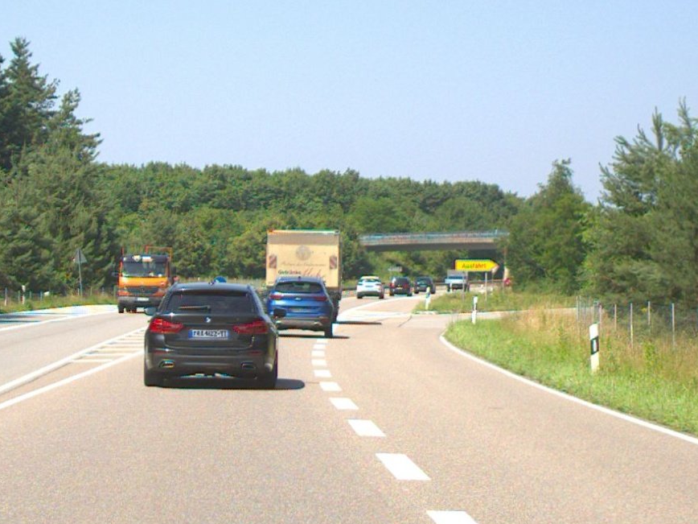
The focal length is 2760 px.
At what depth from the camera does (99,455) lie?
74.3 feet

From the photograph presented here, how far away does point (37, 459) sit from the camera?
879 inches

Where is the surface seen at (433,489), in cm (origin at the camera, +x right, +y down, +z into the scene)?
(60, 161, 1966)

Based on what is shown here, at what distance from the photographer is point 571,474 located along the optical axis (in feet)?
71.5

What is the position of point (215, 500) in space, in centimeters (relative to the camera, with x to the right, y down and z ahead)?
(-89, 158, 1833)

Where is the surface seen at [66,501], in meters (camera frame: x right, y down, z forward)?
(-1.87, 1.57, 18.14)

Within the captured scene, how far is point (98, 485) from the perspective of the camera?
19461 mm

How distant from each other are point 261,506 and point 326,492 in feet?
4.30

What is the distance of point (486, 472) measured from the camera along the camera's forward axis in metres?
21.3

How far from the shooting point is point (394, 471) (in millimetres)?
21086

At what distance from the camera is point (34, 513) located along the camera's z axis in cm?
1715

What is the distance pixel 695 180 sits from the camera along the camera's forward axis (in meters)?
80.5

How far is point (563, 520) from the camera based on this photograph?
17503 mm
